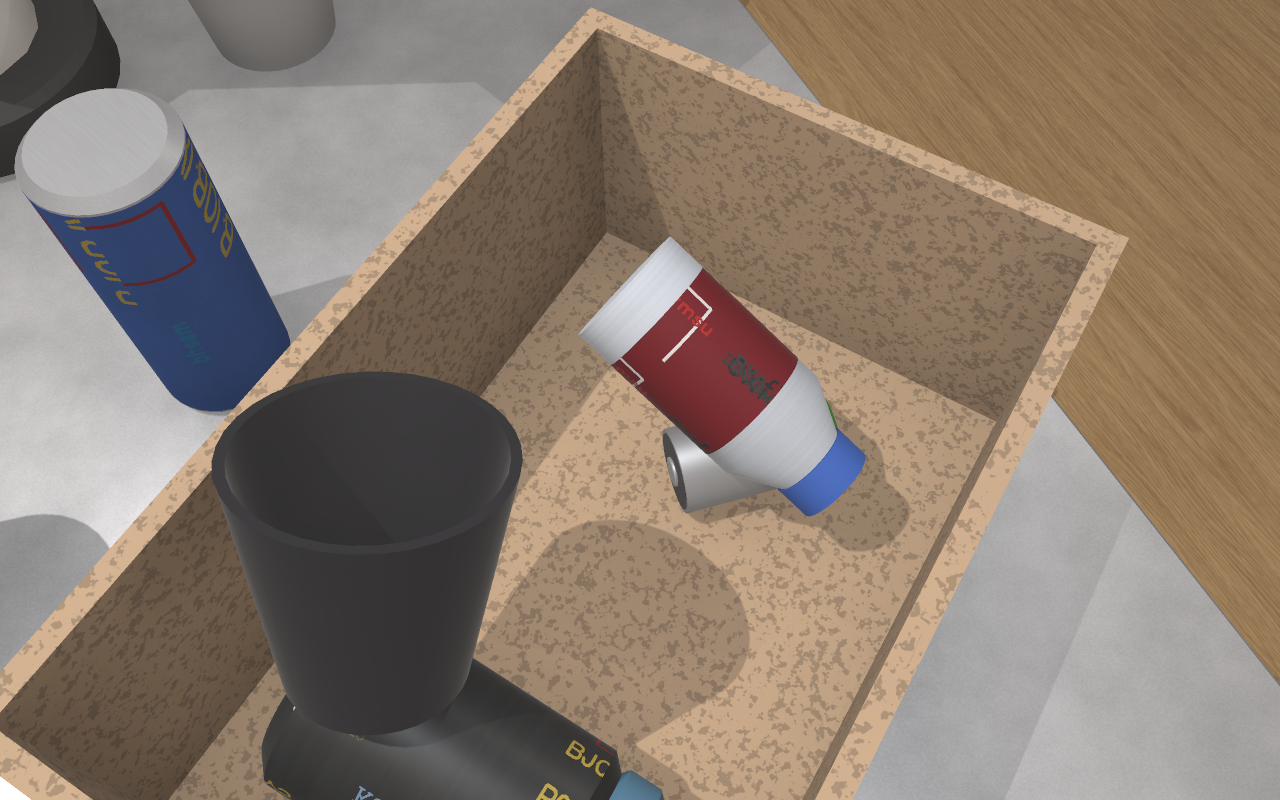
i need the depth for the spot at pixel column 1065, row 226 -> 36.0 centimetres
What's the distance from my viewpoint to the can at column 153, row 241? -> 37.0 centimetres
Distance between the can at column 153, row 241 and the cup at column 364, row 488 please -> 11.6 centimetres
What depth would a depth sensor at the camera report for the cup at column 364, row 488? -> 33.1 centimetres
Depth to the spot at pixel column 655, row 309, please. -> 36.9 centimetres
Estimate the distance from the camera to the bottle at column 724, row 379. -> 37.2 centimetres
Say how far the bottle at column 724, row 379 is from the spot at pixel column 571, row 279. -> 14.2 centimetres
